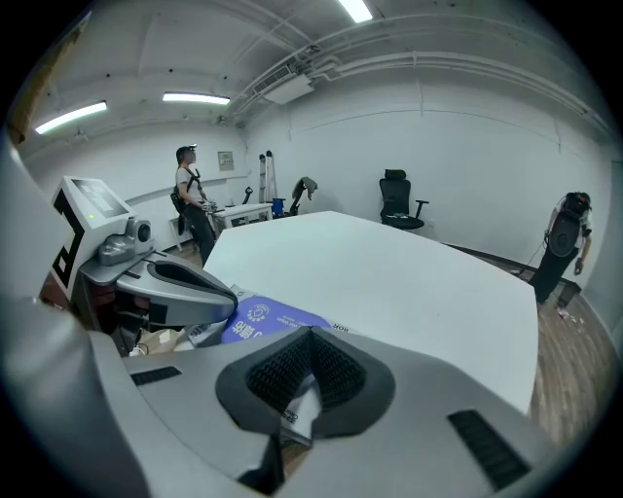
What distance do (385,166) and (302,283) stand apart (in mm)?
2607

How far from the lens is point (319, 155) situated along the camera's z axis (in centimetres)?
255.4

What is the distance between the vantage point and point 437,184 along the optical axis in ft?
5.591

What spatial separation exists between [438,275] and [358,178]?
2590mm

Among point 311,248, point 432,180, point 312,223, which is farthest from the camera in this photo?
point 432,180

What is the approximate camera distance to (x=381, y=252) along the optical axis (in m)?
0.342

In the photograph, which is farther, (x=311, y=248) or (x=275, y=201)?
(x=275, y=201)

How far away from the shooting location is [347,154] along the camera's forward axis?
2286 millimetres

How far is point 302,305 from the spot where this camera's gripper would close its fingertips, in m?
0.101

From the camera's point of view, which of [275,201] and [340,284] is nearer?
[340,284]

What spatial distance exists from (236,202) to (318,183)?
2449mm

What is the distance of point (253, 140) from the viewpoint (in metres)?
3.233

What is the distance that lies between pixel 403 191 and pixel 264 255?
2.423m

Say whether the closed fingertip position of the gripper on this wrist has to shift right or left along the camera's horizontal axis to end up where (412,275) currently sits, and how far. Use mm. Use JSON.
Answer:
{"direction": "right", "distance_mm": 197}

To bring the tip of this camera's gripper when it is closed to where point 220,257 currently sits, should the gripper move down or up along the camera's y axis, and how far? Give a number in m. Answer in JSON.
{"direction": "up", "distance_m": 0.040}

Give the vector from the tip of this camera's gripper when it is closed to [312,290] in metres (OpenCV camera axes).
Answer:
(0.008, 0.009, 0.129)

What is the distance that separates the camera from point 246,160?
3598mm

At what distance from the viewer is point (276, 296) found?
22.6cm

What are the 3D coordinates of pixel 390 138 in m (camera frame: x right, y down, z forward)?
(1.244, -1.807, 1.805)

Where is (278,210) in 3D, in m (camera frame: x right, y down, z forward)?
(-0.589, -0.748, 2.513)

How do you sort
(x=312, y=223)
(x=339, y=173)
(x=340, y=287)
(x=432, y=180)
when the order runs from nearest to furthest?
(x=340, y=287) < (x=312, y=223) < (x=432, y=180) < (x=339, y=173)

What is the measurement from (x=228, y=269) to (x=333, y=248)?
26.0 centimetres

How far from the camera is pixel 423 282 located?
0.224 metres

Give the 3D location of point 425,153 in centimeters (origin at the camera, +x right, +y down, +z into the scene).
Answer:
(170.6, -149.5, 161.4)

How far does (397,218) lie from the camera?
1.989 m

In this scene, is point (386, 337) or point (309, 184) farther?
point (309, 184)

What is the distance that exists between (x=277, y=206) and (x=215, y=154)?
252.4cm
